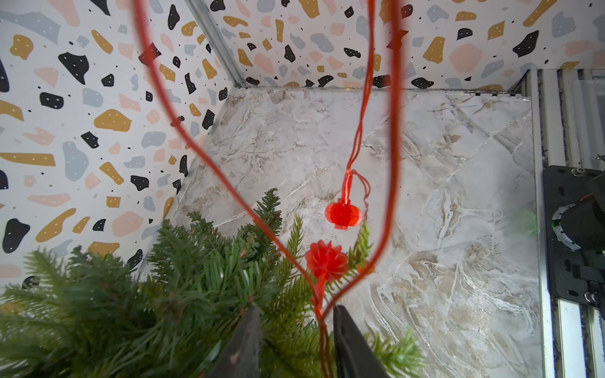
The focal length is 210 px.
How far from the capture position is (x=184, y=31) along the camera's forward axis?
0.523m

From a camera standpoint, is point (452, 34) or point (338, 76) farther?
point (338, 76)

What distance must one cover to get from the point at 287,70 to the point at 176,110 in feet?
1.047

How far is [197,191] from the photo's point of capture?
53.4cm

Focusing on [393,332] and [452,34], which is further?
[452,34]

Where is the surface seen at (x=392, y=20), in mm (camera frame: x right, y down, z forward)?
(195, -342, 440)

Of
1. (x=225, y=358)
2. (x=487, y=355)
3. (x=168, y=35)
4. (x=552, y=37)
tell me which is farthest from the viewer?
(x=168, y=35)

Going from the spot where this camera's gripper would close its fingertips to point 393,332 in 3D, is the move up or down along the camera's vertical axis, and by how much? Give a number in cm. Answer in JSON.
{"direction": "down", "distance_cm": 14.7}

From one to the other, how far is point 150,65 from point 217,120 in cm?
18.8

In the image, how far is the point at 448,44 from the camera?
443 millimetres

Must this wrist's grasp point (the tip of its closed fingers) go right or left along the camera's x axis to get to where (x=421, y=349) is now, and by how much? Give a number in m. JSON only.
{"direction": "right", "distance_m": 0.181}

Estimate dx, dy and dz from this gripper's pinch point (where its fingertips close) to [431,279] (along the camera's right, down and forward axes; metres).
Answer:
(0.215, 0.075, 0.249)

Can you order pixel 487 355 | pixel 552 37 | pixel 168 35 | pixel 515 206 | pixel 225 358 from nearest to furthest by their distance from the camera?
pixel 225 358, pixel 487 355, pixel 515 206, pixel 552 37, pixel 168 35

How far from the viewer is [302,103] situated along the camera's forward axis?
1.847ft

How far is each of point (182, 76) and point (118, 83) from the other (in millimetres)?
156

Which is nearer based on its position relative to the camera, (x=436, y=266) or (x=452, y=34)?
(x=436, y=266)

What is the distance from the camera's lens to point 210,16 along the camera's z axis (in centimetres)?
54.9

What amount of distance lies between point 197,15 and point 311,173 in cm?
47.0

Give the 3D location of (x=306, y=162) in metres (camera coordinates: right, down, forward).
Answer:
(0.018, -0.074, 0.488)

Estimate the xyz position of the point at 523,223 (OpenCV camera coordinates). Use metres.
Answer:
(0.363, 0.040, 0.344)

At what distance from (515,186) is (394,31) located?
36.7 cm

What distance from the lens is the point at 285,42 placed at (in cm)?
54.8

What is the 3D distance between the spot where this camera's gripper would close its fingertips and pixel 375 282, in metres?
0.309

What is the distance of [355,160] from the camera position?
459 mm

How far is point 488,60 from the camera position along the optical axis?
44.3cm

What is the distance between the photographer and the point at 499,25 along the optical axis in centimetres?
39.1

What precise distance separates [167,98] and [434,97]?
2.030 ft
